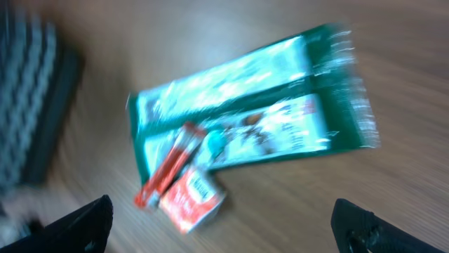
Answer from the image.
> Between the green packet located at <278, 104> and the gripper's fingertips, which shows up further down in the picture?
The gripper's fingertips.
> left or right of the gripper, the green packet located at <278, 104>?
Right.
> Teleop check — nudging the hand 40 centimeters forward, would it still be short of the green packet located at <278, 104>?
No.
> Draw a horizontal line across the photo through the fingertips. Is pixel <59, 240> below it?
Yes.
